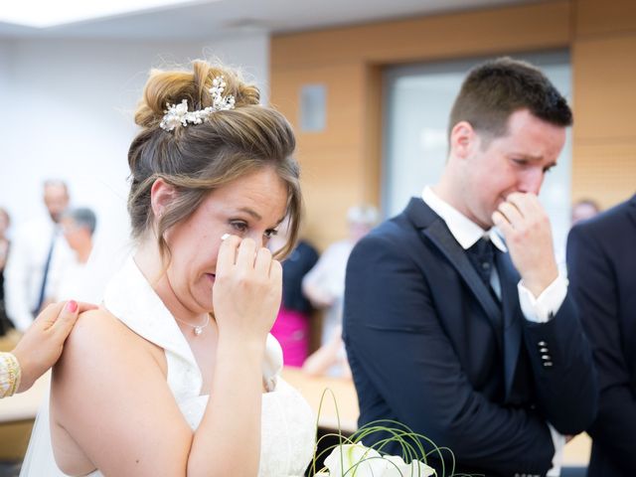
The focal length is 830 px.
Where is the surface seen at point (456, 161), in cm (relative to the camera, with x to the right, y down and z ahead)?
(36, -20, 214)

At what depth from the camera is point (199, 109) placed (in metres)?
1.66

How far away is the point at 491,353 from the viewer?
1.91m

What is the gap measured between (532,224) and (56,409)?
1.14m

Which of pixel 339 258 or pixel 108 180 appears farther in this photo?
pixel 108 180

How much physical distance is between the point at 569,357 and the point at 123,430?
101cm

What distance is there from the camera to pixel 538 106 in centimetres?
210

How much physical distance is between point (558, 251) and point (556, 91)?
4.68 m

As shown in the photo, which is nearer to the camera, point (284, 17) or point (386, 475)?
point (386, 475)

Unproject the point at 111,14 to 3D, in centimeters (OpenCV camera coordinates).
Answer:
(-191, -207, 769)

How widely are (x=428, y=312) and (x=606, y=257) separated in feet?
1.74

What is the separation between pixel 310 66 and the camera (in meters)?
8.30

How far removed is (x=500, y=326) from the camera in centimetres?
192

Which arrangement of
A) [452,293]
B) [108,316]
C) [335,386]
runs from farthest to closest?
1. [335,386]
2. [452,293]
3. [108,316]

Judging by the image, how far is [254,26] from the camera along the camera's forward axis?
8.17m

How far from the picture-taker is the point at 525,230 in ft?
6.39

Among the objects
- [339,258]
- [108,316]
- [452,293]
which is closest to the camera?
[108,316]

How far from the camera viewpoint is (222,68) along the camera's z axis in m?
1.76

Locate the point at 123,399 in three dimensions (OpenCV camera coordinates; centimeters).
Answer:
(-31, 26, 133)

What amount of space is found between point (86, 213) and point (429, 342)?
14.4 feet

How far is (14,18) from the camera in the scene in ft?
26.8

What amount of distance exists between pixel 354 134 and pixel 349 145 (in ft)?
0.39
